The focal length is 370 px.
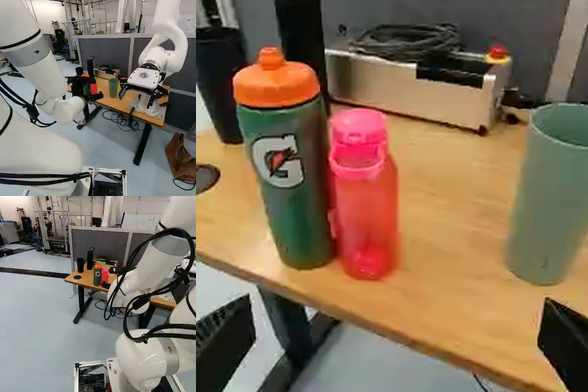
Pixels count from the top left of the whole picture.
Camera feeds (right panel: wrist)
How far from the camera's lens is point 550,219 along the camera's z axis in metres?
0.317

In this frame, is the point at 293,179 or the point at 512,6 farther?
the point at 512,6

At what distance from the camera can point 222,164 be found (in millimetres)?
518

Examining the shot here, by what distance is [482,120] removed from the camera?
24.33 inches

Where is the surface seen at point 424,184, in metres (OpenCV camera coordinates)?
(0.047, -0.015, 0.512)

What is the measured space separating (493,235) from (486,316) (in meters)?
0.117

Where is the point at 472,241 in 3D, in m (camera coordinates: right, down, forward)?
(0.094, 0.053, 0.417)

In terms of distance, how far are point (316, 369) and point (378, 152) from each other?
0.802 metres

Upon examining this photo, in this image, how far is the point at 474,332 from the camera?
1.049 ft

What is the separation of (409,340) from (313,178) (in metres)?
0.169

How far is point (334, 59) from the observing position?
0.688 m

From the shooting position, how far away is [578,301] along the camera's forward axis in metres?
0.347

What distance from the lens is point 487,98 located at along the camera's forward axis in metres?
0.598

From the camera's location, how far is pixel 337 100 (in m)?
0.736

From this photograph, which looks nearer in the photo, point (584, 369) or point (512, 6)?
point (584, 369)

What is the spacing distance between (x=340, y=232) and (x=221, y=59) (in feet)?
1.065

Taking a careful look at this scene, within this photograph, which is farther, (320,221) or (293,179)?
(320,221)
